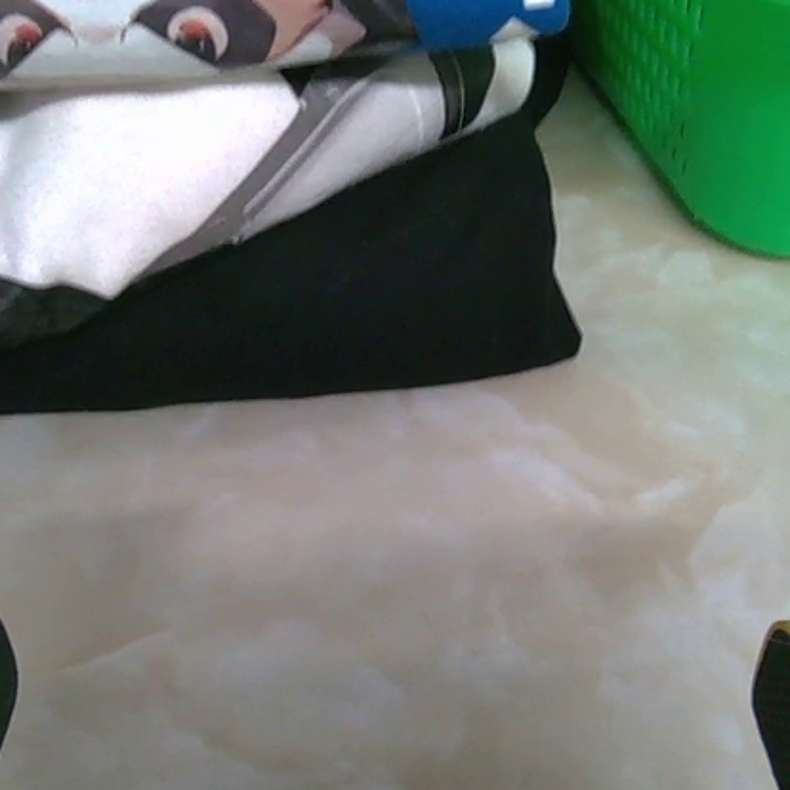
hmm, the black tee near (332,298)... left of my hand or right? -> left
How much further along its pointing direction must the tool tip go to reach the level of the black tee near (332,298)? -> 11.3 centimetres
